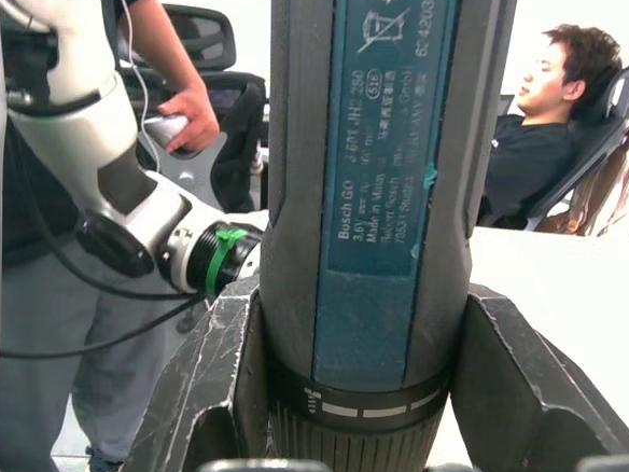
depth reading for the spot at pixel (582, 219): 111.8 centimeters
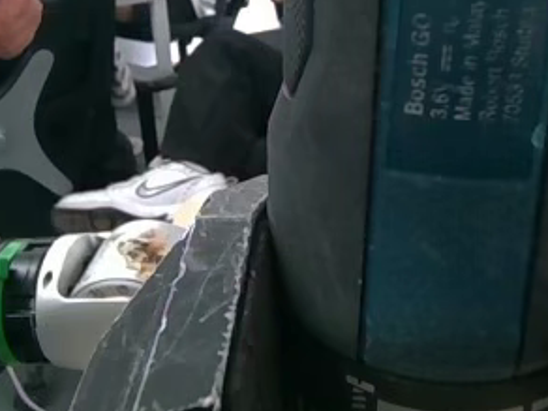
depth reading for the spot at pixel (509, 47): 5.8 centimeters
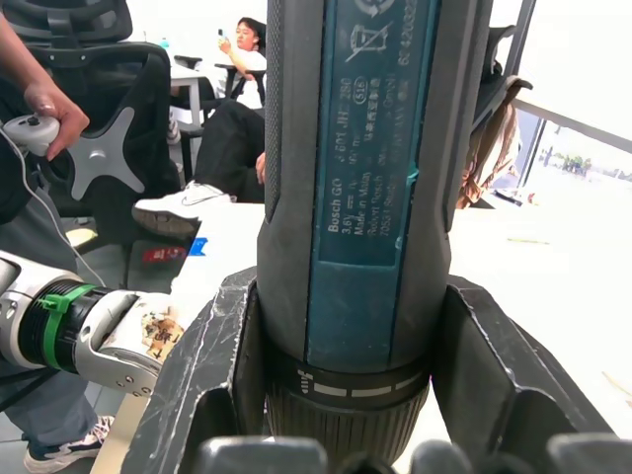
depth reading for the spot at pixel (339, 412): 7.3 centimeters
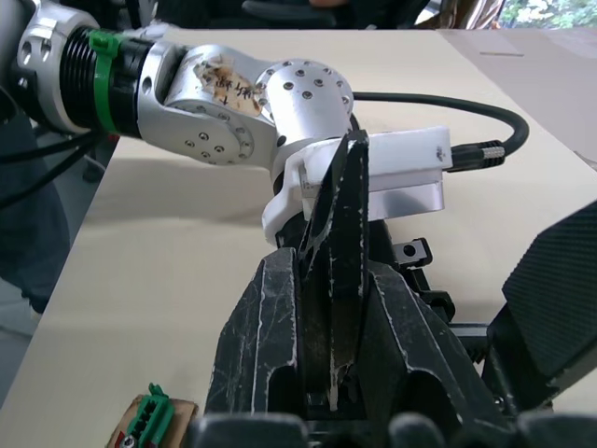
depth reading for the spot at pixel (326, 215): 7.9 centimeters
